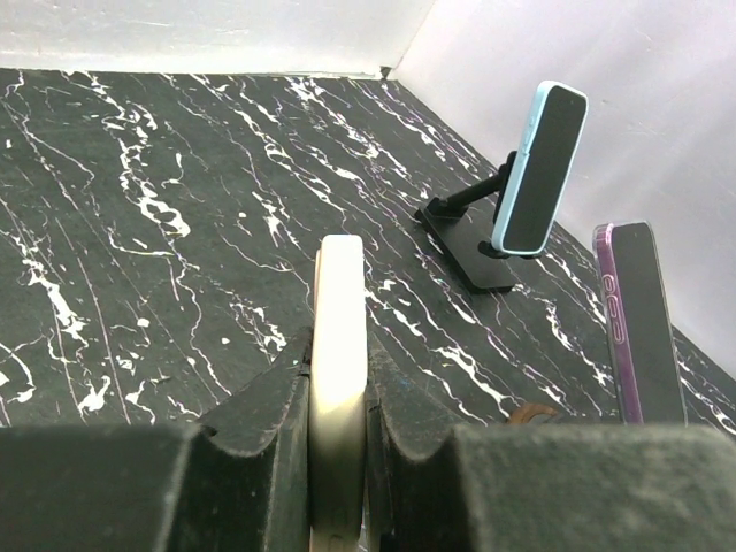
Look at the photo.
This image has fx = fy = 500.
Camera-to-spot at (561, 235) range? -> Approximately 70.1 centimetres
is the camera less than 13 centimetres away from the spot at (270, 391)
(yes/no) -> Yes
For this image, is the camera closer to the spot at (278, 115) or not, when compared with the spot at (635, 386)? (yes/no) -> No
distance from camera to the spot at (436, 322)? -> Approximately 42.1 centimetres
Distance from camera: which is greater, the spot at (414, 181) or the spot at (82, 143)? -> The spot at (414, 181)
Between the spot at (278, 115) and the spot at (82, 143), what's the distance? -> Approximately 22.6 centimetres
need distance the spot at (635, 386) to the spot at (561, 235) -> Approximately 43.6 centimetres
